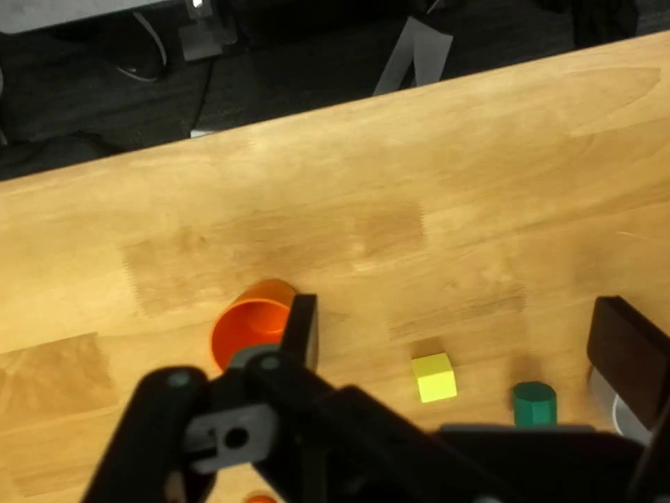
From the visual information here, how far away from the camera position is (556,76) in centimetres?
43.0

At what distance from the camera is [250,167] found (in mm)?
447

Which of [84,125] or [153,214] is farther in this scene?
[84,125]

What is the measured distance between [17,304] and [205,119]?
76.5cm

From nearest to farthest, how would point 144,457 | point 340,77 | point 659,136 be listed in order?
point 144,457 → point 659,136 → point 340,77

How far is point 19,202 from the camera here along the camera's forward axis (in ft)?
1.49

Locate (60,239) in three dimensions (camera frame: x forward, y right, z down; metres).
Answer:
(0.461, -0.240, -0.011)

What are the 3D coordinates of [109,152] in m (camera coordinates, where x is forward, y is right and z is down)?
(1.075, -0.460, -0.203)

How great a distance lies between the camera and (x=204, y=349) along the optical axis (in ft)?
1.60

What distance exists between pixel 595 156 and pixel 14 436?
60.5 cm

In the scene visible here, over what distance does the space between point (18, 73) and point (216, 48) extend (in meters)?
0.43

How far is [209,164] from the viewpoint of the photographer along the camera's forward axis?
1.464 feet

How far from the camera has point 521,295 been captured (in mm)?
479

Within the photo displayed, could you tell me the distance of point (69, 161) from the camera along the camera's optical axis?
98.8cm

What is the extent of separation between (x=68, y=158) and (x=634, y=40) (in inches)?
37.14

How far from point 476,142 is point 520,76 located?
2.56 inches

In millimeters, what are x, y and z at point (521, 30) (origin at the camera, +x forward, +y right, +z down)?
(1126, 416, -492)

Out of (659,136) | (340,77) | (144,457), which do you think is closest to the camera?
(144,457)

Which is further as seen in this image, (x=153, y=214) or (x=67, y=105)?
(x=67, y=105)

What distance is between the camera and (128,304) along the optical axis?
477 mm

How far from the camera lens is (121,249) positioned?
0.46 metres

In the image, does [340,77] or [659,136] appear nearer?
[659,136]

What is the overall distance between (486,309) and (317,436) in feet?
1.37
